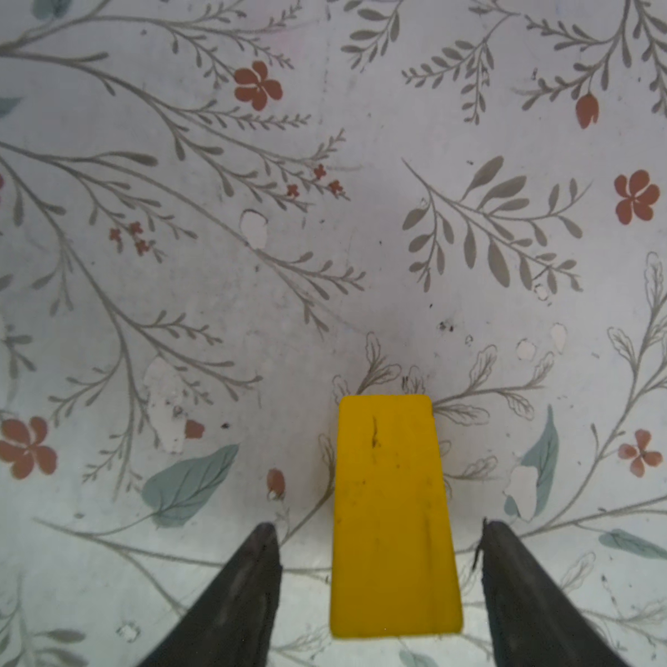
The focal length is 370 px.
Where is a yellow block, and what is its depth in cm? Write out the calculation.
Position in the image: (395, 589)
Opposite edges: (334, 517), (447, 514)
Apparent size = sqrt((447 - 334)^2 + (517 - 514)^2) = 113 px
Actual size ≈ 2.8 cm
Depth = focal length * actual size / apparent size = 370 * 2.8 / 113 = 9.2 cm
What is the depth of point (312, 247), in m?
0.120
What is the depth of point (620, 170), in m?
0.125
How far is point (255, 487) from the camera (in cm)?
11.8
